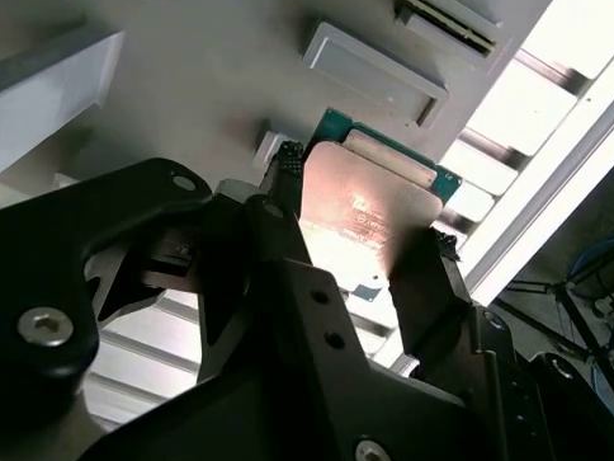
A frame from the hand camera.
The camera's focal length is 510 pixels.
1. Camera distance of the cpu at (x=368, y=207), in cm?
Somewhere near 14.6 cm.
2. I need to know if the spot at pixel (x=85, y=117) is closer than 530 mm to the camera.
Yes.
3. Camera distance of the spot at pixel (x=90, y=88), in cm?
About 20.1 cm from the camera.
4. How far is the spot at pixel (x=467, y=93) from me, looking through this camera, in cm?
Approximately 20.7 cm.
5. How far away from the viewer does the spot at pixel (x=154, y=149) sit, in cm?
I'd estimate 22.8 cm.
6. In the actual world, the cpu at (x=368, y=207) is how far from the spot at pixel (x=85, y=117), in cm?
About 14.3 cm apart.
